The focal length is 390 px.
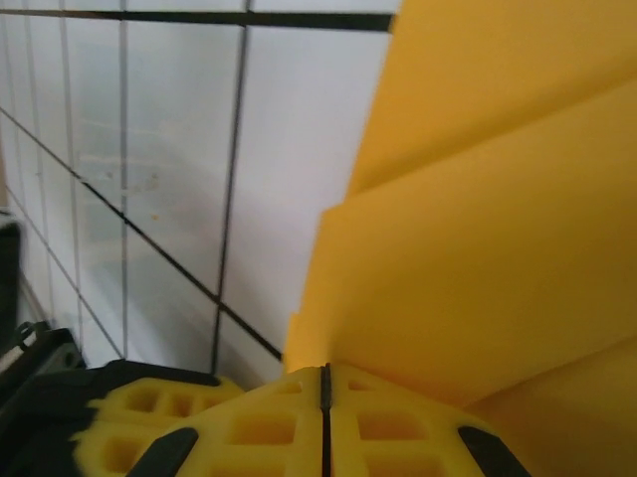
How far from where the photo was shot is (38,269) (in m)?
0.437

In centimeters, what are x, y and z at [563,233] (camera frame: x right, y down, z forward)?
(3.8, -0.2, 6.0)

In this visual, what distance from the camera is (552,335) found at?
65 millimetres

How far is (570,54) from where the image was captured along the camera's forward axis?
62 mm

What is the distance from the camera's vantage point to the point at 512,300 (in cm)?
6.6

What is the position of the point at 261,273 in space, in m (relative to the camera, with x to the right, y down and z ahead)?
(-0.019, 0.010, 0.132)

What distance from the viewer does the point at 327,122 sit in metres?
0.102

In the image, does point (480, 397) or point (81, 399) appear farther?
point (81, 399)

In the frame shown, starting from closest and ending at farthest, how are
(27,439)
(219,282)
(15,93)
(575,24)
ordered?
(575,24), (27,439), (219,282), (15,93)

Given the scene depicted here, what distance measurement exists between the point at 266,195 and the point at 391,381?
68 millimetres

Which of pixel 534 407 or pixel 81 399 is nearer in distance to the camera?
pixel 534 407

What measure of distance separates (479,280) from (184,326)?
148 millimetres

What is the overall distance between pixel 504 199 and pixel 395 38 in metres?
0.043

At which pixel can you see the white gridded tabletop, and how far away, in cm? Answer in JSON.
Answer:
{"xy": [169, 179], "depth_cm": 17.0}

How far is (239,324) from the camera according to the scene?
0.147m

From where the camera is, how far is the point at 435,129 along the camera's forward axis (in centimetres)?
8.0

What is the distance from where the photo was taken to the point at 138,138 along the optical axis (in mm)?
187
